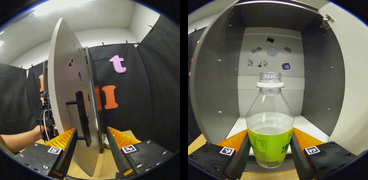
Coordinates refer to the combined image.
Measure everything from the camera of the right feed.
In camera coordinates, the cabinet seen at (270, 47) has a depth of 40.7 centimeters.
In camera coordinates, the point at (240, 78) has a depth of 38.5 centimeters.
In camera coordinates, the point at (326, 123) has a depth of 26.2 centimeters.
In camera coordinates, the point at (206, 52) has a depth of 12.2 centimeters.
In camera coordinates, the point at (285, 136) has a depth of 9.3 centimeters.
In camera coordinates, the point at (336, 98) has a depth of 22.8 centimeters.
The depth at the point at (306, 116) is 41.6 centimeters.
The distance between the lens and the point at (235, 61) is 33.7 centimeters.
